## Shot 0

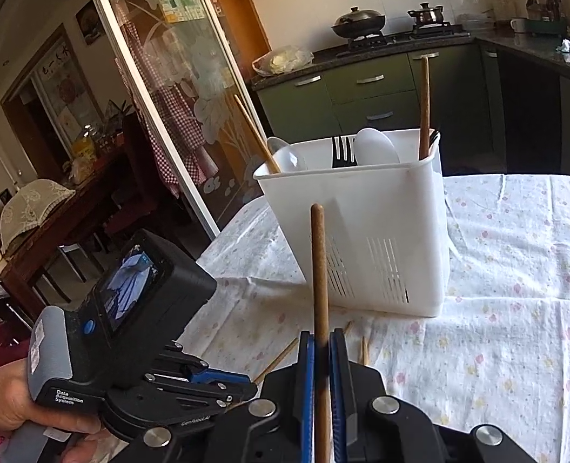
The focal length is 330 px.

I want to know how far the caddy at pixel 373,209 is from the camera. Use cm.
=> 22.9
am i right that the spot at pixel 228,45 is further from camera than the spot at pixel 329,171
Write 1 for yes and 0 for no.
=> 1
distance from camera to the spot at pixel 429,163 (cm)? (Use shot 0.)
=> 19.2
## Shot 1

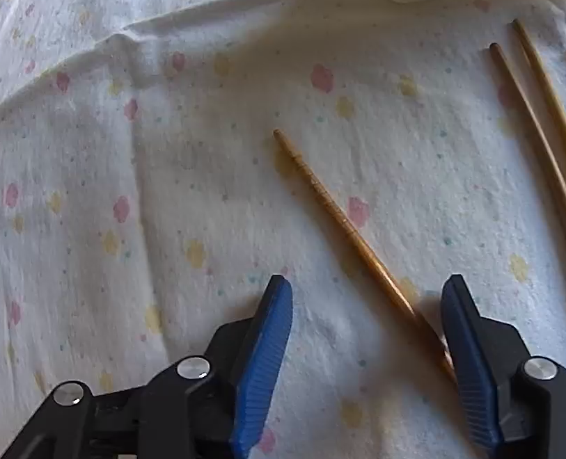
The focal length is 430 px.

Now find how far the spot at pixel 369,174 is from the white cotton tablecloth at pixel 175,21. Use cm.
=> 10.6
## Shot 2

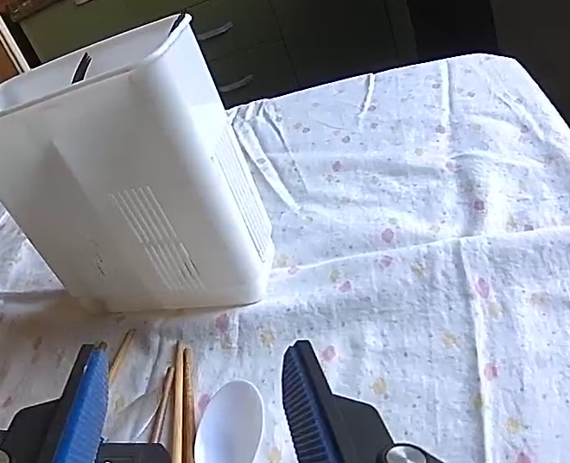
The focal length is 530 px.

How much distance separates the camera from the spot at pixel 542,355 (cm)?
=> 22.5
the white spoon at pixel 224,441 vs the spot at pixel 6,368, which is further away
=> spot at pixel 6,368
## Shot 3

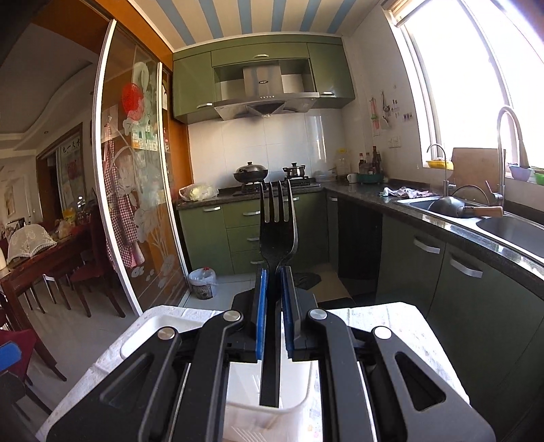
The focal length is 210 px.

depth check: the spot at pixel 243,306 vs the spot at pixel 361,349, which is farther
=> spot at pixel 243,306
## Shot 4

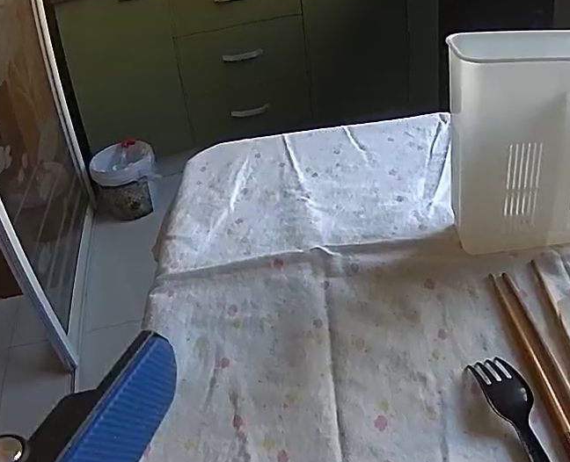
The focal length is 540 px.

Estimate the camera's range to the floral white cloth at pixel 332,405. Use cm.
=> 30.9
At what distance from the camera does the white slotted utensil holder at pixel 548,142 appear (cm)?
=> 33.1
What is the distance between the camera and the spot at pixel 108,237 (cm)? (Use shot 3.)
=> 81.9
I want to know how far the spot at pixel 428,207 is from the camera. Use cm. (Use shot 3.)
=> 73.9
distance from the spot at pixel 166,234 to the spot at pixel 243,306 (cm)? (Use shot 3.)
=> 162.4
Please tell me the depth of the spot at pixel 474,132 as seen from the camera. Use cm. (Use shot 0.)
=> 162.3
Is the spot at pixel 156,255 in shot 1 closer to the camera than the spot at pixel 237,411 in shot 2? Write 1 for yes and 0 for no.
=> 1
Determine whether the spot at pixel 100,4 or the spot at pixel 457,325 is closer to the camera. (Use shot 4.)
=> spot at pixel 457,325
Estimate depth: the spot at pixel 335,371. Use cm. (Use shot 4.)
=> 32.9
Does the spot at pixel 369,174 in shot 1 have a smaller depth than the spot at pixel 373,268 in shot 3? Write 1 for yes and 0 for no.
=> 1
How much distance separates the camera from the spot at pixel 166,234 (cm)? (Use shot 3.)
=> 150.2
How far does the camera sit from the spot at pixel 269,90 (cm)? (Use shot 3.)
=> 167.6
